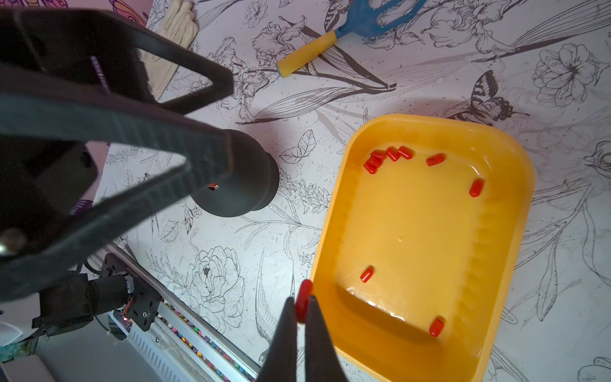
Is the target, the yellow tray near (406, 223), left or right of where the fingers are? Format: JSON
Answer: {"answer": "right"}
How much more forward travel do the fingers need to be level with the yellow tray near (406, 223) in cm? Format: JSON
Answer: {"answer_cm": 16}
